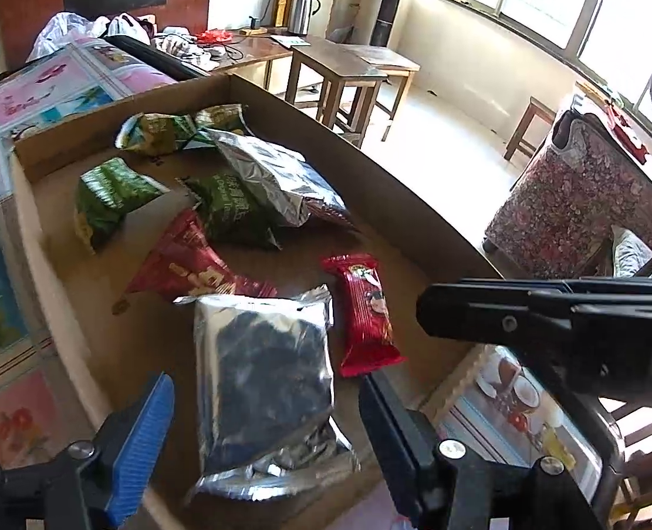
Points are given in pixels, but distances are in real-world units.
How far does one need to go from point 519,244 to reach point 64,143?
156.2 cm

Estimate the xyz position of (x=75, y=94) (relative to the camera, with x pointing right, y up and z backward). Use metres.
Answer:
(-0.269, 0.198, -0.300)

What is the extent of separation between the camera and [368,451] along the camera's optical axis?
15.5 centimetres

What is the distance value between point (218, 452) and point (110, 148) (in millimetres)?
254

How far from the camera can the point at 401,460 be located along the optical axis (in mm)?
76

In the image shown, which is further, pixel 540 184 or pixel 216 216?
pixel 540 184

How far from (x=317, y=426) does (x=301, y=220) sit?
0.324ft

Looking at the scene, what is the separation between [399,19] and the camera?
88.52 inches

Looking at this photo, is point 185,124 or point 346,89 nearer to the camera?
point 185,124

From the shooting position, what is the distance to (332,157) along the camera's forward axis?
0.256 metres

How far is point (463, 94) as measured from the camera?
252.1 cm

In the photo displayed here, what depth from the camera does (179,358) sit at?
162 millimetres

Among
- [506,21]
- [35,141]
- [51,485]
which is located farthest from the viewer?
[506,21]

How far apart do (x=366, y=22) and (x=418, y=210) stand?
2.779 m

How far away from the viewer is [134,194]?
190 millimetres

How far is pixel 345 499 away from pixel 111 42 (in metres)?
0.644

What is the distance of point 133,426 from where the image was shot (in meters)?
0.077

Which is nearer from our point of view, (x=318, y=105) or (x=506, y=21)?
(x=318, y=105)

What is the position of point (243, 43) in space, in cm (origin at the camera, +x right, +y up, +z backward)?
(-39.1, 118.6, -163.2)

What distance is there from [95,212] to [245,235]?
9.1 cm

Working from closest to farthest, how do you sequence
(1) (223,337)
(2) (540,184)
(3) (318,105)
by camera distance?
(1) (223,337)
(2) (540,184)
(3) (318,105)

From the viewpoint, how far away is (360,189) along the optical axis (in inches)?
9.78

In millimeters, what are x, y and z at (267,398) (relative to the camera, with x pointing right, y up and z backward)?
(-21, -51, -131)
